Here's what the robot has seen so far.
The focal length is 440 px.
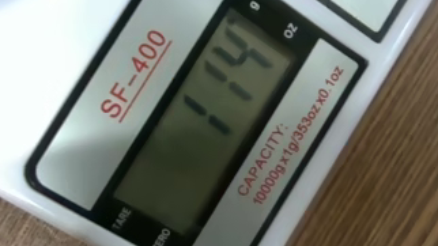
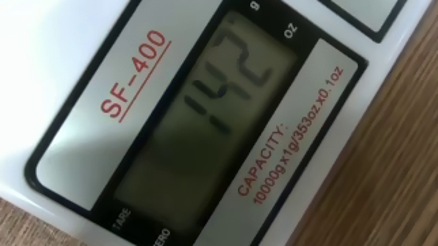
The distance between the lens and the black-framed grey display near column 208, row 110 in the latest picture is 4.1 in.
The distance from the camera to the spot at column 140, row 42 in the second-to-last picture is 4.1 in.
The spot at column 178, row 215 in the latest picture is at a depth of 4.1 in.
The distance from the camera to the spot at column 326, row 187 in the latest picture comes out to 4.9 in.
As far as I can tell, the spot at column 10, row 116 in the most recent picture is 4.0 in from the camera.
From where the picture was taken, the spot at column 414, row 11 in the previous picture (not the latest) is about 4.3 in away.
